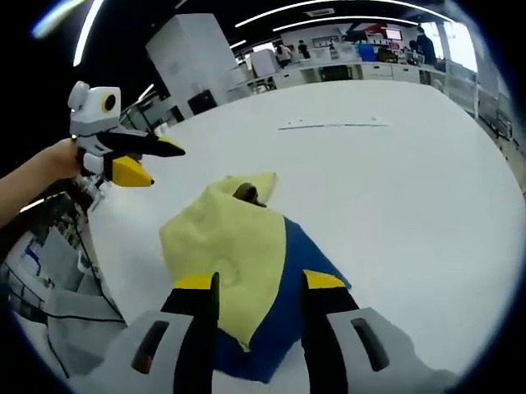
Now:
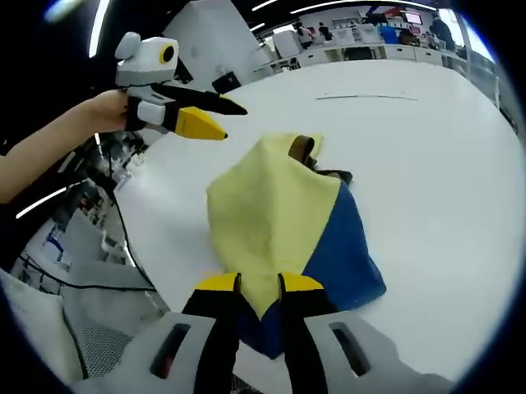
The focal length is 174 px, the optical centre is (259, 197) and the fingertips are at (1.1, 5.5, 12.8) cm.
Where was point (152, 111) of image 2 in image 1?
[93, 162]
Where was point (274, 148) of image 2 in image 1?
[221, 195]
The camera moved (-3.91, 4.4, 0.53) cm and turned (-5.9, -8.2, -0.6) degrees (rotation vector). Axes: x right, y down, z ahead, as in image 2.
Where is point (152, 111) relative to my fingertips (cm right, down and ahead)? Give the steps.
Same point in image 1: (93, 162)
Lens distortion: too large to triangulate
Depth by eye: about 13.5 cm
Right of the camera: about -10.7 cm
Down from the camera: about -8.7 cm
From the fingertips = (right, down, depth) - fingertips = (-10.7, -8.7, 13.5) - (1.1, 5.5, 12.8) = (-11.8, -14.2, 0.7) cm
Is that point where the fingertips would close? no
